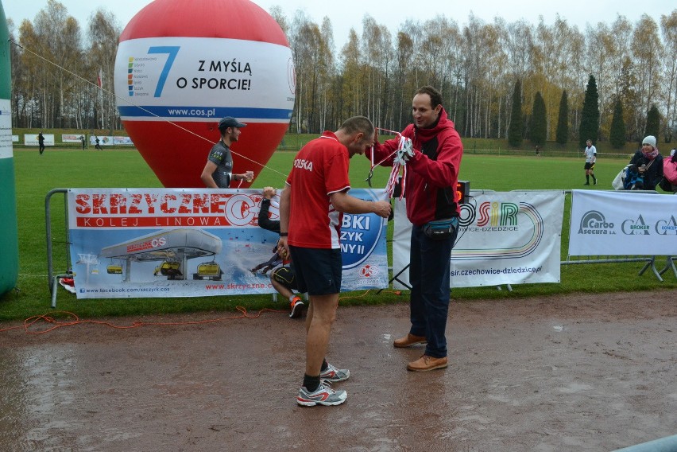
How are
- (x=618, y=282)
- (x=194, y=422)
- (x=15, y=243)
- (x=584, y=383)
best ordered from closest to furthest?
(x=194, y=422)
(x=584, y=383)
(x=15, y=243)
(x=618, y=282)

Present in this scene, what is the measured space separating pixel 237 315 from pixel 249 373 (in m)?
1.85

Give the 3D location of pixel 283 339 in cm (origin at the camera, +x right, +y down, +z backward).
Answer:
(-53, 109, -657)

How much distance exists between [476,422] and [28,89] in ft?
277

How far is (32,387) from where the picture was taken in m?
5.16

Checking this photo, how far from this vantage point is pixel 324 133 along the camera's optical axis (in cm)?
526

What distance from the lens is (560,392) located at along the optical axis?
5.26m

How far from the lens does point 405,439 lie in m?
4.37

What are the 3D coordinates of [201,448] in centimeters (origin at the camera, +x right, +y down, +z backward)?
(-84, 136, -418)

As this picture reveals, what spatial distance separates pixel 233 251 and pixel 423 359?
114 inches

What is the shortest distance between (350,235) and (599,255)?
3.64 metres

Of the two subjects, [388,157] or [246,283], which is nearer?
[388,157]

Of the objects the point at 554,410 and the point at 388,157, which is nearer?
the point at 554,410

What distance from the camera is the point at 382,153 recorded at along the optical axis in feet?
19.2

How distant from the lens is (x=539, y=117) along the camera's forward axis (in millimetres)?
77375

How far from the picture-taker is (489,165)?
41.3 meters

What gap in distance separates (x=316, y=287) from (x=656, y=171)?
983 cm

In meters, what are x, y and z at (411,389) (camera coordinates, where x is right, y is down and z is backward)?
(0.57, 1.27, -5.31)

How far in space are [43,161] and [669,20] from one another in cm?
7254

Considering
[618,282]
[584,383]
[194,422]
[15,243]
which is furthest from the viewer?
[618,282]

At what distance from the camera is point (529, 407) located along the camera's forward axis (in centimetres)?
494

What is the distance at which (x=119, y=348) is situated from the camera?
6.18 metres
